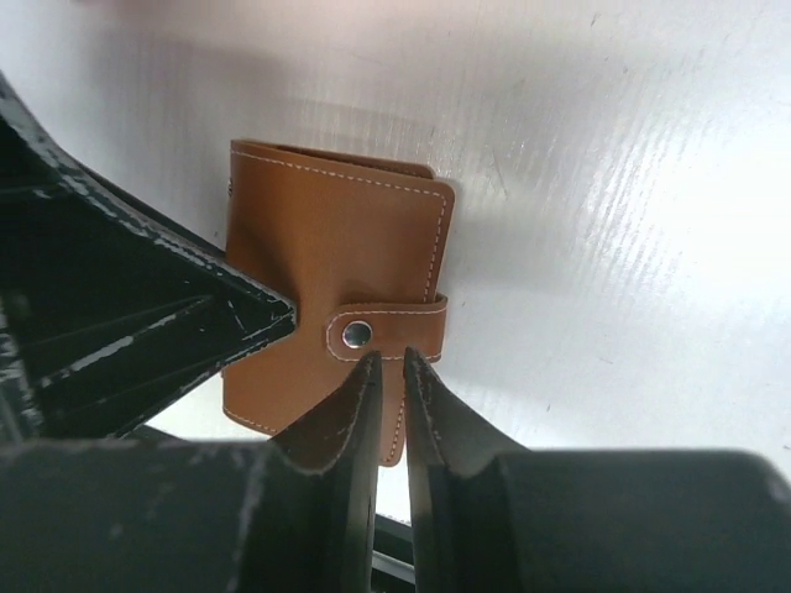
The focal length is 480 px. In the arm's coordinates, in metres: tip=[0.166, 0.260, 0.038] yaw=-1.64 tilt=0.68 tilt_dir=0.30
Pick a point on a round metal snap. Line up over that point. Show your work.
Round metal snap: pixel (356, 331)
Where the gripper would land: (404, 344)
Offset right in the image ≈ -0.015 m
Offset up in the image ≈ 0.005 m
Image right, in the arm's axes = (cos(yaw), sin(yaw)) = (cos(-1.64), sin(-1.64)) = (-0.069, -0.998)
Image up, in the arm's axes = (-sin(yaw), cos(yaw)) = (0.998, -0.069)
Move = offset right * image right + offset up * image up = -0.015 * (-0.069, -0.998) + 0.005 * (0.998, -0.069) = (0.006, 0.015) m
New position = tip + move = (0.166, 0.260) + (0.006, 0.015) = (0.172, 0.275) m
Distance to move = sqrt(0.006^2 + 0.015^2) = 0.016 m
Lined up already (within 0.02 m)? 0.016 < 0.02, so yes
